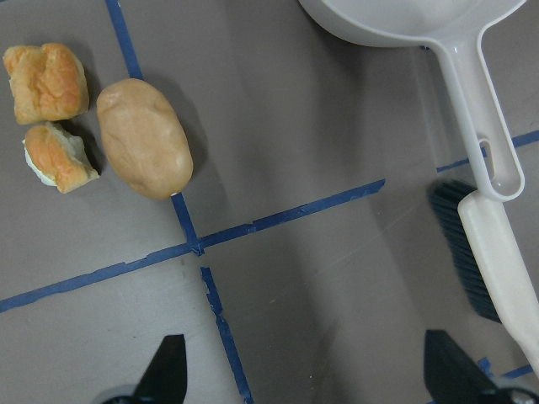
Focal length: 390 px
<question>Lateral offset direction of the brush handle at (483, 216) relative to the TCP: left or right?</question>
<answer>right</answer>
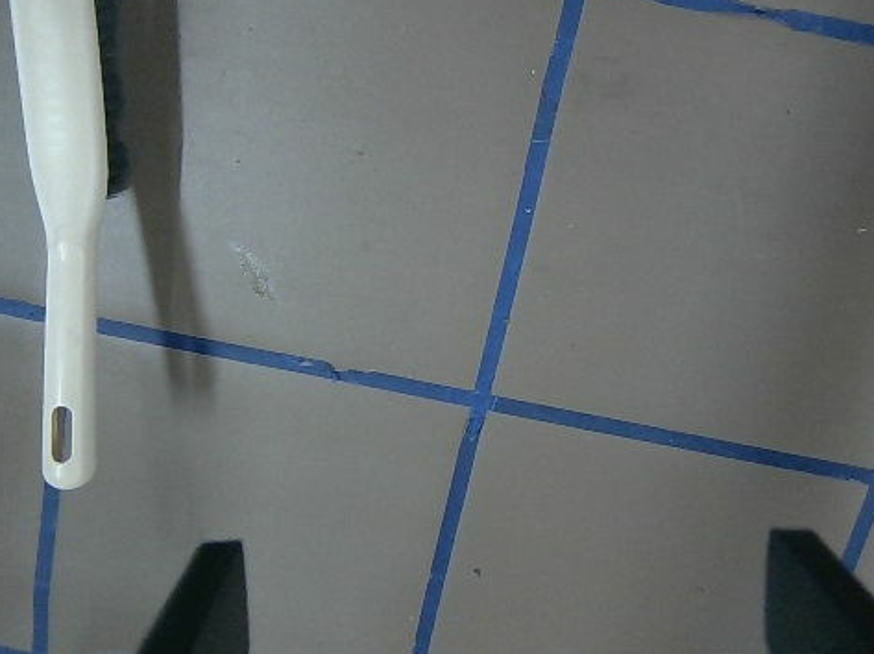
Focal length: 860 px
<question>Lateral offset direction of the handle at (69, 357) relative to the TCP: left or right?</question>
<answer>left</answer>
